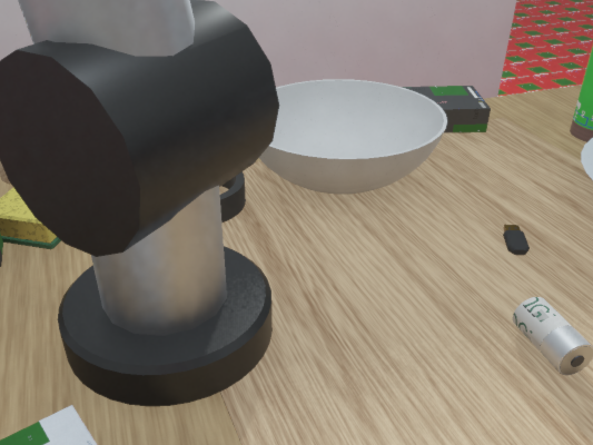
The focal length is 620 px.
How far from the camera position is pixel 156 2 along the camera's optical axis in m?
0.297

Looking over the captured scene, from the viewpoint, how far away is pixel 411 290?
0.477 metres

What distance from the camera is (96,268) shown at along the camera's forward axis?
0.378 metres

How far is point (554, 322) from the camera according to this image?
409 mm

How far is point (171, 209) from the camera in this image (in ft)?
1.048

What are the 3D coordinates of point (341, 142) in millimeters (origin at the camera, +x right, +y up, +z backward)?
(48, 86, -687)

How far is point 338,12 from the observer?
97.5 centimetres

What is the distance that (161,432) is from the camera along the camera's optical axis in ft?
1.182

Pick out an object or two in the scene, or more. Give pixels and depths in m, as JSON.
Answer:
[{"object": "battery", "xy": [553, 336], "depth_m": 0.402}, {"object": "bowl", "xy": [352, 132], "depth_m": 0.691}]

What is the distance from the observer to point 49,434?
0.936 feet

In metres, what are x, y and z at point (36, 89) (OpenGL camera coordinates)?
(-0.122, 0.062, -0.290)
